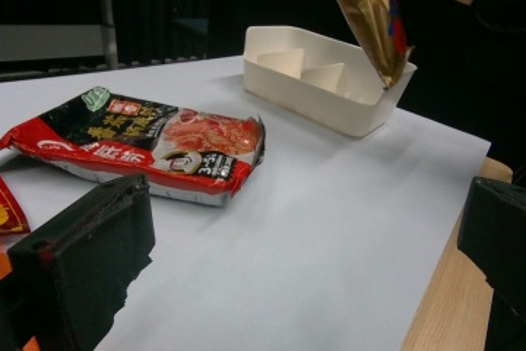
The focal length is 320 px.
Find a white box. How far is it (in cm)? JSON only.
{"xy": [309, 72], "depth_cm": 44.8}
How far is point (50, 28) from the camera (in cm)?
145.4
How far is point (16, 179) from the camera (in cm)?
25.1
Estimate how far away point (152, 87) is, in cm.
46.0
